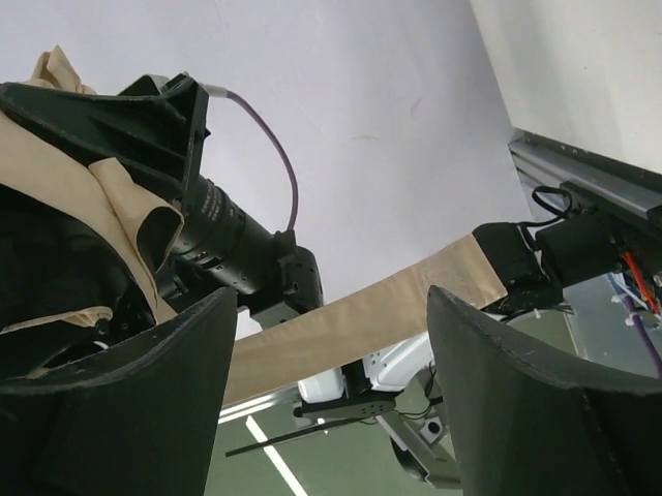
(1) I'd like the distance from the camera to point 151,424. Use a full sentence.
Solution: The estimated depth of point 151,424 from the camera is 0.087 m.
(2) What's the depth to point 398,223? Use a full sentence.
Solution: Relative to the camera, point 398,223 sits at a depth of 0.728 m.
(3) checking depth order, point 431,189 or point 617,247 nearer the camera? Use a full sentence.
Solution: Comparing how far point 431,189 and point 617,247 are from the camera, the nearer is point 617,247.
